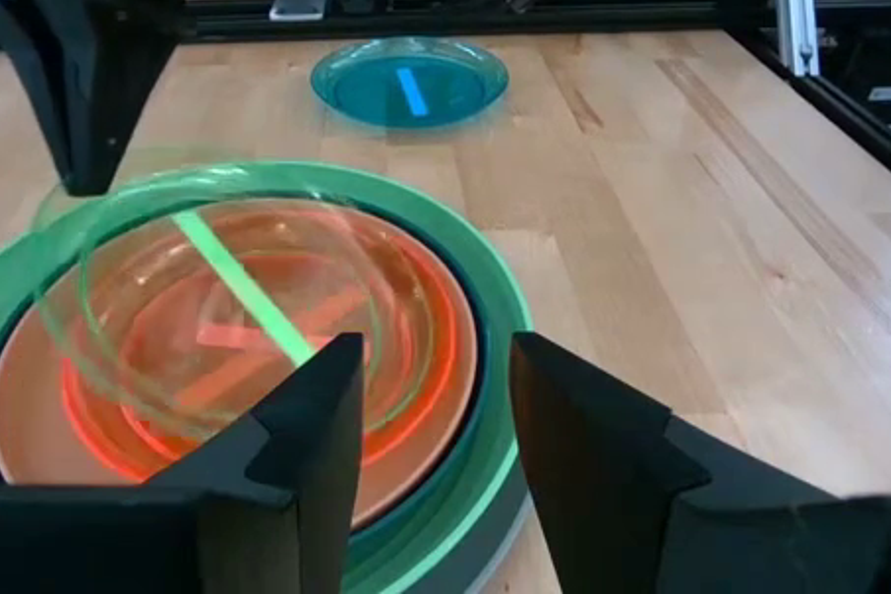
### From the wrist camera, does the translucent orange plate at pixel 101,419 show up left or right of the gripper?
Left.

### I need to know whether the translucent cyan plate at pixel 406,83 is less than 36 in from the hand's fingertips. Reply YES or NO.
YES.

### The translucent orange plate at pixel 101,419 — how far ahead of the fingertips along the approach axis in inches?
Approx. 3.9 in.

